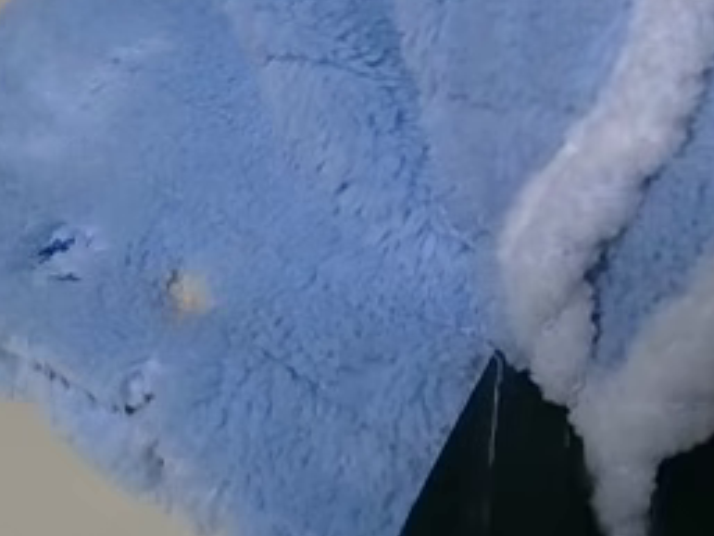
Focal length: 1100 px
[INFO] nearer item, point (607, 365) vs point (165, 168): point (607, 365)
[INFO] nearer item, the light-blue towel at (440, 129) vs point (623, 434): point (623, 434)
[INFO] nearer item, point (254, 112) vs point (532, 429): point (532, 429)
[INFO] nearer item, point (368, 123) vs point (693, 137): point (693, 137)
